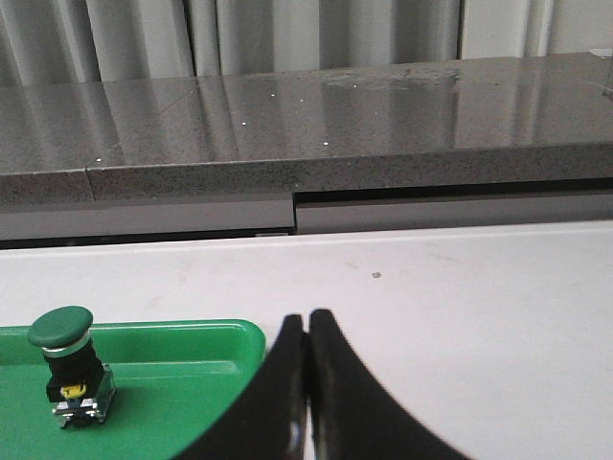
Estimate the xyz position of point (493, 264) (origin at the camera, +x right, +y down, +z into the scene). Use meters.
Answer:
(0.190, 0.046, 0.474)

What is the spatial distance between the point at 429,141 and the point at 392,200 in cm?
7.8

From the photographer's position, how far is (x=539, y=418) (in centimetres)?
31.0

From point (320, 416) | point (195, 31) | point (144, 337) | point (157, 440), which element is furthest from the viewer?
point (195, 31)

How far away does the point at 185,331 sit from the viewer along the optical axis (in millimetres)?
373

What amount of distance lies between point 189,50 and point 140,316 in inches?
27.97

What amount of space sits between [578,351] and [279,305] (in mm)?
245

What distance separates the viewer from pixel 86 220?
56.0 centimetres

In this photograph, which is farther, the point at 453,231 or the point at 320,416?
the point at 453,231

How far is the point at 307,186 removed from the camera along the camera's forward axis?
51.9cm

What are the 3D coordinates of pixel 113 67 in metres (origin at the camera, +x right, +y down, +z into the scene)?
(-0.402, -0.320, 1.006)

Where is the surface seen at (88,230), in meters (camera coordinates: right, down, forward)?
(-0.257, 0.014, 0.566)

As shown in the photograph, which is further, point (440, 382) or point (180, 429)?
point (440, 382)

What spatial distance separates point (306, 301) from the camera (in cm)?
43.8

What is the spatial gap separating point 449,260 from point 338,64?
0.61 m

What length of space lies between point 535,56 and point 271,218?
741mm

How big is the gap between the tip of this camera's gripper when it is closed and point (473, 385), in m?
0.27

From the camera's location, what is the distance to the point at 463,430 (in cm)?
30.5

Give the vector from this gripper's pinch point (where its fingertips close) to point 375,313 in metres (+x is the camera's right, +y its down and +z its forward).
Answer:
(0.061, 0.052, 0.299)

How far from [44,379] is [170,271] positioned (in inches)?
6.29

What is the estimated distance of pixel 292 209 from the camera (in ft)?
1.80

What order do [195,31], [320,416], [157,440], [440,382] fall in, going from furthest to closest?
[195,31] → [440,382] → [157,440] → [320,416]

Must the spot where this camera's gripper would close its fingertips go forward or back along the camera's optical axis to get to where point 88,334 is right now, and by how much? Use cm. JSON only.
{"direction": "forward", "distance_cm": 19.4}

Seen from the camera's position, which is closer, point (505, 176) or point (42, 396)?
point (42, 396)

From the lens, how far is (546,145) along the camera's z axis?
495 millimetres

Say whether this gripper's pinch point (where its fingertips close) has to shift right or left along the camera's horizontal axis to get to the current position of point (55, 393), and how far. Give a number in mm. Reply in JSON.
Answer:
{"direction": "left", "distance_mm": 163}

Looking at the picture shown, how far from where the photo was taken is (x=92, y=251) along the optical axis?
0.55 m
